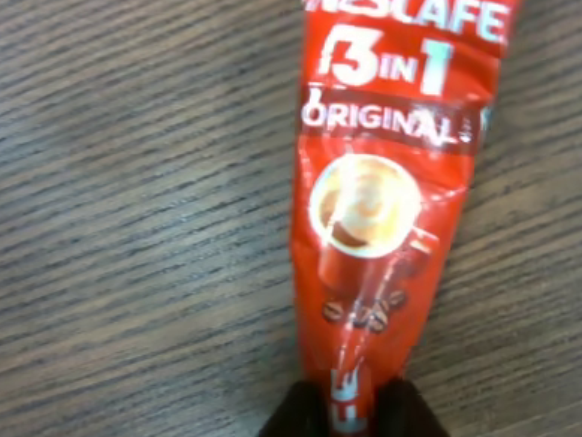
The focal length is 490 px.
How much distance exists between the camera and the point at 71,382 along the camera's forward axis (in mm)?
107

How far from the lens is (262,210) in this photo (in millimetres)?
96

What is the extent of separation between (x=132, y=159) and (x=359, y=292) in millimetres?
53

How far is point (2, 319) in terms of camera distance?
0.107 meters

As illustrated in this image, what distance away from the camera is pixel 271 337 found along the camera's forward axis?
99 mm

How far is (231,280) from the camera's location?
0.099 metres

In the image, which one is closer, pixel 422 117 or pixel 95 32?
pixel 422 117

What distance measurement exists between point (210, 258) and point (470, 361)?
0.056m

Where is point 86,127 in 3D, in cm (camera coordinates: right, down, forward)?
(-3.9, -1.7, 10.0)

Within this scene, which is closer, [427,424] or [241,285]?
[427,424]

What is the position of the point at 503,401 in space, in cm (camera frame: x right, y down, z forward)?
(4.4, 3.8, 9.4)

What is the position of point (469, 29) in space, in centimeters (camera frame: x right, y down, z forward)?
(2.7, -2.9, 7.2)

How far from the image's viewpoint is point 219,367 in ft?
0.334

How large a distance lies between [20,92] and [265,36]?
49 millimetres

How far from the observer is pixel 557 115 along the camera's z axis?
86 millimetres

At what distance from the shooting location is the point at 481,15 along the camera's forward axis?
7.2 centimetres

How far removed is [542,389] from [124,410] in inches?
3.43

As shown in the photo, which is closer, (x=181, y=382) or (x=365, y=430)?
(x=365, y=430)

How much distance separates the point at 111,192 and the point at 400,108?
60 millimetres

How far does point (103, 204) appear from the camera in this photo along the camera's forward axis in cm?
10.1

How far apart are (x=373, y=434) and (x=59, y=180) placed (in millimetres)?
77
